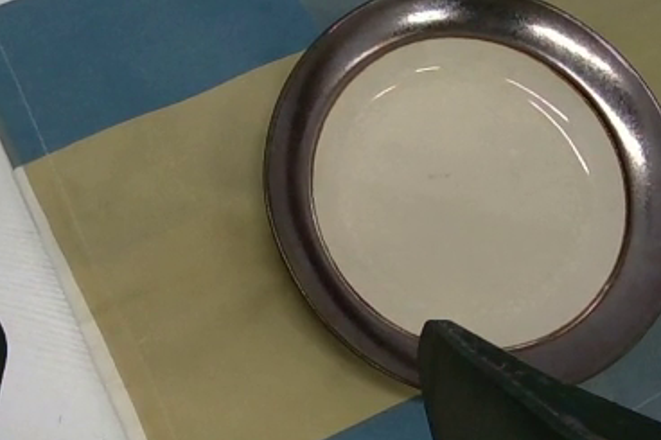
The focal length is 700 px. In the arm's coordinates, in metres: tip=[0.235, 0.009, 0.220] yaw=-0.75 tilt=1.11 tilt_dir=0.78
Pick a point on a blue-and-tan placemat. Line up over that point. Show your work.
Blue-and-tan placemat: at (155, 189)
Spot straight below the gripper: (191, 379)
Error right in the image ≈ -0.022 m
Error up in the image ≈ 0.098 m
Image right, in the arm's axes = (cos(yaw), sin(yaw)) = (cos(-0.75), sin(-0.75)) = (0.732, -0.682)
Image up, in the arm's axes = (-sin(yaw), cos(yaw)) = (0.682, 0.732)
Move = error right × image right + error up × image up = -0.022 × (0.732, -0.682) + 0.098 × (0.682, 0.732) = (0.051, 0.087) m
New position = tip + move = (0.235, 0.009) + (0.051, 0.087) = (0.286, 0.096) m
Distance to move = √(0.051² + 0.087²) = 0.101 m
Lined up before moving (within 0.02 m)? 0.101 ≥ 0.02, so no
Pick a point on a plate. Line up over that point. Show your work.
Plate: at (476, 171)
Spot straight below the gripper: (191, 379)
Error right in the image ≈ 0.150 m
Error up in the image ≈ 0.111 m
Image right, in the arm's axes = (cos(yaw), sin(yaw)) = (cos(-0.75), sin(-0.75)) = (0.732, -0.682)
Image up, in the arm's axes = (-sin(yaw), cos(yaw)) = (0.682, 0.732)
Move = error right × image right + error up × image up = 0.150 × (0.732, -0.682) + 0.111 × (0.682, 0.732) = (0.186, -0.021) m
New position = tip + move = (0.235, 0.009) + (0.186, -0.021) = (0.421, -0.012) m
Distance to move = √(0.186² + (-0.021)²) = 0.187 m
Lined up before moving (within 0.02 m)? 0.187 ≥ 0.02, so no
